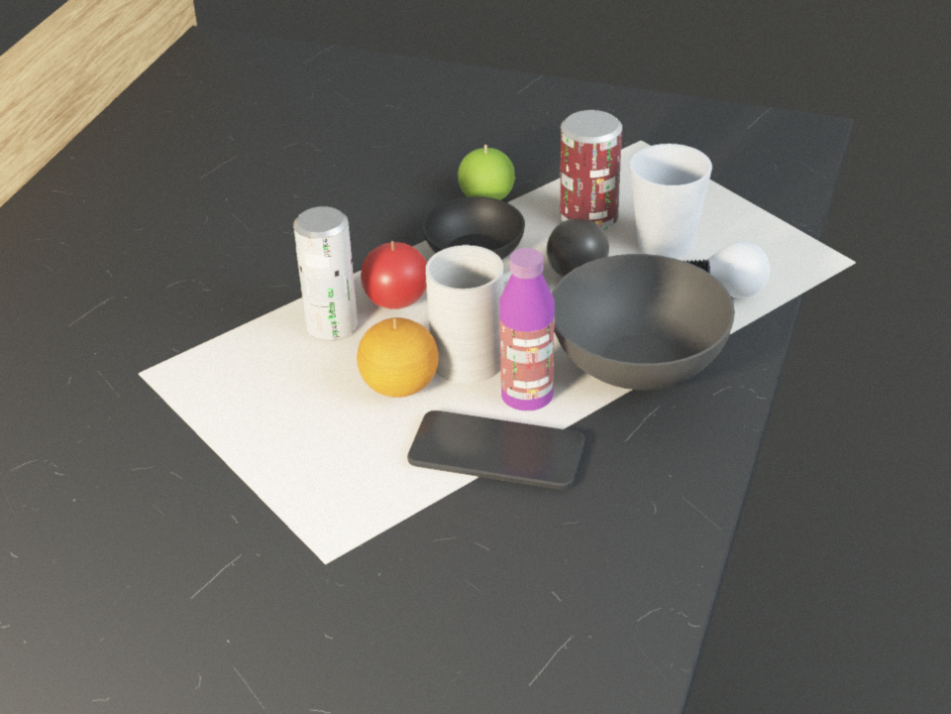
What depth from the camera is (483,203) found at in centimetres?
165.5

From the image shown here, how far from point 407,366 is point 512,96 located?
617 mm

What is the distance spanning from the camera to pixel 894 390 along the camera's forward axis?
252.7 cm

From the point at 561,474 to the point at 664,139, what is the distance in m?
0.61

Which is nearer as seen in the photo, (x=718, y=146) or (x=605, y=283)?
(x=605, y=283)

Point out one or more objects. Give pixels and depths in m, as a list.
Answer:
- can (326,273): 1.461 m
- bulb (738,268): 1.519 m

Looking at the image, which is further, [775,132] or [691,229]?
[775,132]

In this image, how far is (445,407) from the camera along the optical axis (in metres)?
1.44

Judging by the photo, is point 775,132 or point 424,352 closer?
point 424,352

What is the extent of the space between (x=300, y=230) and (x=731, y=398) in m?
0.45

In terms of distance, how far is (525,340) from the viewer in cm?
137.3

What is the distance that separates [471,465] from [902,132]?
2119mm

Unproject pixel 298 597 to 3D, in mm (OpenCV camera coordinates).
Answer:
(-149, 202, 1252)

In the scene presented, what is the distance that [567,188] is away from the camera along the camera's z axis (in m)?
1.63

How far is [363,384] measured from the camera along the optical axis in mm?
1465

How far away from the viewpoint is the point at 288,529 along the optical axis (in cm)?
131.5

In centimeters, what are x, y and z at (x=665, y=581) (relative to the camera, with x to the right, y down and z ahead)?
(16.0, 18.9, 125.5)

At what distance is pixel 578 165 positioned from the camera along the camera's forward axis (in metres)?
1.60
